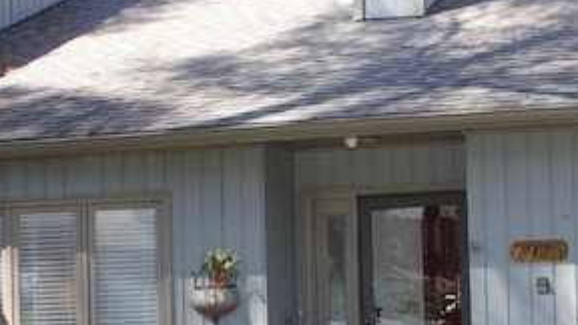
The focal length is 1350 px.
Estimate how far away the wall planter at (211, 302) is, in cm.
1007.8
